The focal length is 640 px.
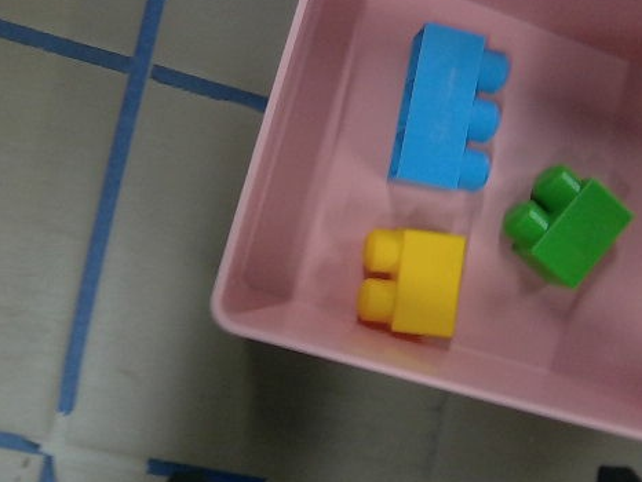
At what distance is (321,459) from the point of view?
1.417ft

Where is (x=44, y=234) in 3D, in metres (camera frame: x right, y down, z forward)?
(-0.175, -0.004, 0.415)

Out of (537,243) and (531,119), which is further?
(531,119)

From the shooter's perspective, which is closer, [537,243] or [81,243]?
[537,243]

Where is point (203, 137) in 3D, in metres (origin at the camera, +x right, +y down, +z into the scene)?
(-0.075, -0.067, 0.414)

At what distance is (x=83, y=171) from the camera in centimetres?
41.3

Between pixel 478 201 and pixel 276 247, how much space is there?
136 millimetres

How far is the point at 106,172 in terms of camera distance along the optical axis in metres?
0.411

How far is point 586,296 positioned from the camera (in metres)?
0.425

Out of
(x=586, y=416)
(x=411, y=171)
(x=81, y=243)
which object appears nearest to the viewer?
(x=586, y=416)

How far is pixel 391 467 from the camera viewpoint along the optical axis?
17.11 inches

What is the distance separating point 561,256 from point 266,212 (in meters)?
0.186

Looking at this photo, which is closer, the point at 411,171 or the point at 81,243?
the point at 411,171

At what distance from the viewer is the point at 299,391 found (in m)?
0.427

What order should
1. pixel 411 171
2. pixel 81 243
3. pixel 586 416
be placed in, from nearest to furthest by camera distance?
pixel 586 416
pixel 411 171
pixel 81 243

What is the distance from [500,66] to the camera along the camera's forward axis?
39.0cm

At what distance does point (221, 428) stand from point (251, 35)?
0.847 ft

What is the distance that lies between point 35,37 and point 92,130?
2.54 inches

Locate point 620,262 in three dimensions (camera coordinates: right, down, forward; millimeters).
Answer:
(206, 15, 427)

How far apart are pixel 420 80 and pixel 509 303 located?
0.523 ft

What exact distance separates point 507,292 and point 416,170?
0.361 ft

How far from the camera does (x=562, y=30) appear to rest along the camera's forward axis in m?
0.406

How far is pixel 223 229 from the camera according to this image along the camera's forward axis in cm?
42.0
